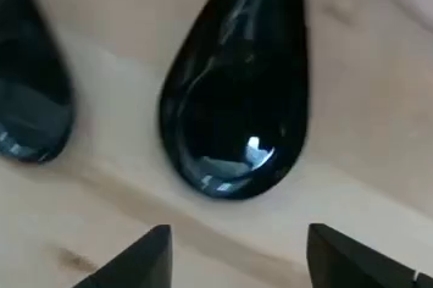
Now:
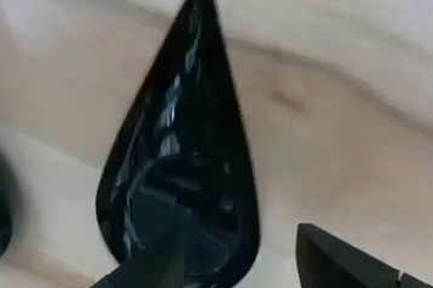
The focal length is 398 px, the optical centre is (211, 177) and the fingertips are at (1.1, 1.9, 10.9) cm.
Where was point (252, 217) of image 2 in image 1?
[300, 117]
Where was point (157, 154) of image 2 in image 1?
[220, 52]
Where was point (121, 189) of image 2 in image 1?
[183, 86]
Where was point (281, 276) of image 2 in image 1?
[319, 184]
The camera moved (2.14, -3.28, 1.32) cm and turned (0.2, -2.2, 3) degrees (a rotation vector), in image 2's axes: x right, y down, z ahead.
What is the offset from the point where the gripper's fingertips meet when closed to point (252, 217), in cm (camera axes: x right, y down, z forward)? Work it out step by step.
In image 1: (300, 117)
Lens distortion: small
With the camera's turn undone = (300, 117) rotated by (-0.2, 2.2, -3) degrees = (313, 113)
Disparity in y = 113 - 217 = -104 px
Pixels from centre = 113 - 177 = -64 px
Depth = (focal length × move down - pixels from centre × move ahead) / disparity = (398 × (-3.28) - (-64) × 1.32) / (-104) = (-1305.44 - (-84.48)) / (-104) = -1220.96 / (-104) = 11.7 cm
Right of the camera = (x - centre x) × depth / focal length = (252 - 211) × 11.7 / 398 = 1.2 cm
Down from the camera = (y - centre y) × depth / focal length = (217 - 177) × 11.7 / 398 = 1.2 cm
From the fingertips = (right, down, depth) - fingertips = (1.2, 1.2, 11.7) - (1.1, 1.9, 10.9) = (0.1, -0.7, 0.8) cm
Between the fingers? maybe
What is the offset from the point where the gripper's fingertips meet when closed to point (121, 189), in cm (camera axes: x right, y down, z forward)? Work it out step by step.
In image 1: (183, 86)
Lens distortion: small
With the camera's turn undone = (183, 86) rotated by (-0.2, 2.2, -3) degrees = (194, 89)
Disparity in y = 89 - 189 = -100 px
Pixels from centre = 89 - 177 = -88 px
Depth = (focal length × move down - pixels from centre × move ahead) / disparity = (398 × (-3.28) - (-88) × 1.32) / (-100) = (-1305.44 - (-116.16)) / (-100) = -1189.28 / (-100) = 11.9 cm
Right of the camera = (x - centre x) × depth / focal length = (121 - 211) × 11.9 / 398 = -2.7 cm
Down from the camera = (y - centre y) × depth / focal length = (189 - 177) × 11.9 / 398 = 0.4 cm
From the fingertips = (right, down, depth) - fingertips = (-2.7, 0.4, 11.9) - (1.1, 1.9, 10.9) = (-3.8, -1.5, 1.0) cm
Between the fingers? maybe
